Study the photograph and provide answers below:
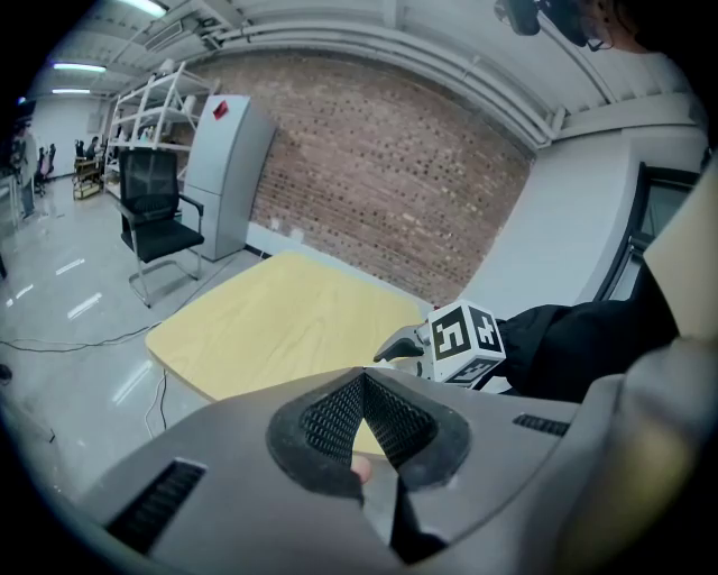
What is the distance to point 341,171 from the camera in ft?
4.683

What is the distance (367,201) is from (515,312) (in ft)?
5.293

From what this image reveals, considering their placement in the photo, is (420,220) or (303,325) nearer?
(303,325)

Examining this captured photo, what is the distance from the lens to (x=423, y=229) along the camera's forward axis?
159.2 cm

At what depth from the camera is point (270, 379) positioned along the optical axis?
8.86 inches

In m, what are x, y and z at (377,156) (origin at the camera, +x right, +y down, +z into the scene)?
(0.163, -1.191, 1.345)

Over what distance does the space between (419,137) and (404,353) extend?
1815mm

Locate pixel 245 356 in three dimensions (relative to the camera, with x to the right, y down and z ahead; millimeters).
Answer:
(-186, 116, 231)

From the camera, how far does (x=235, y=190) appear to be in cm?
120.2

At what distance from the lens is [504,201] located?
134.8 centimetres

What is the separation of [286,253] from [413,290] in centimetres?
155.3

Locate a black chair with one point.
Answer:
(158, 225)

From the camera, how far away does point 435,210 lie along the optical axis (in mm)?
1499

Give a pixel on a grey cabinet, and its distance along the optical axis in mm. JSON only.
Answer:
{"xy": [230, 169], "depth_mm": 1015}

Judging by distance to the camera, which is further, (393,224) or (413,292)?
(413,292)

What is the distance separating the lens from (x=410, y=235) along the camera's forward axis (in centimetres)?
162.9

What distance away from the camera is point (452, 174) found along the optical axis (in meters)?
1.332

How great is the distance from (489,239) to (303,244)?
203.4 cm
